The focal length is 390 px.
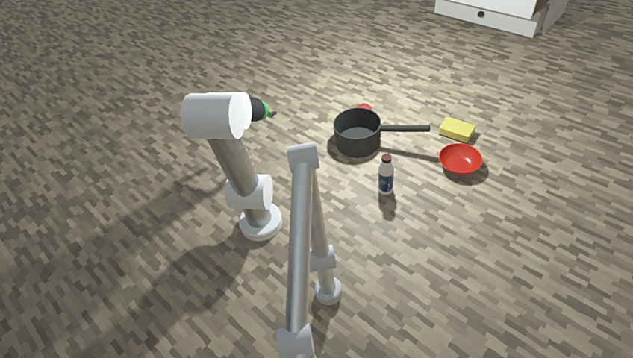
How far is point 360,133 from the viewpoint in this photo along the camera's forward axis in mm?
1488

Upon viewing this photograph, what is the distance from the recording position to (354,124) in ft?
4.94

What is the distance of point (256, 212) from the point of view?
1.15 metres

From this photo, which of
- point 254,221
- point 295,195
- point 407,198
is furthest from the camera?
point 407,198

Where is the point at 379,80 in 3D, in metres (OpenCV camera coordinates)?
(0.274, -0.430, 1.708)

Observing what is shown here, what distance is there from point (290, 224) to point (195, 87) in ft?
4.23

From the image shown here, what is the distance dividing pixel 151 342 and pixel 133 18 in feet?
6.83

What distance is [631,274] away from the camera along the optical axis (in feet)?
3.36

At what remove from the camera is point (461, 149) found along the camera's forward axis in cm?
135.2

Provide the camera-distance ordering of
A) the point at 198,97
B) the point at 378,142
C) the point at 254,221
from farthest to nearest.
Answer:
the point at 378,142 > the point at 254,221 > the point at 198,97

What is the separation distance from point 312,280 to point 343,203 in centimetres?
28.5

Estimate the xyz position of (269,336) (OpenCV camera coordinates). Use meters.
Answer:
(-0.123, 0.410, 1.020)

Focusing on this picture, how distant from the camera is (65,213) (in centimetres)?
138.8

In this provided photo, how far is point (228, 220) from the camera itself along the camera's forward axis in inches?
50.72

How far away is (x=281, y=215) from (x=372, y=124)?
1.664ft

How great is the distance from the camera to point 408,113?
1.54 m

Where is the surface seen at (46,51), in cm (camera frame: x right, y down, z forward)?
(-153.5, -72.4, 223.5)

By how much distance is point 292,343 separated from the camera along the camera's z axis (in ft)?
2.26

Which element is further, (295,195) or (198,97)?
(198,97)

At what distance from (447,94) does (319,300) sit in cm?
100.5

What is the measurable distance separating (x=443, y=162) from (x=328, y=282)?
1.990 feet
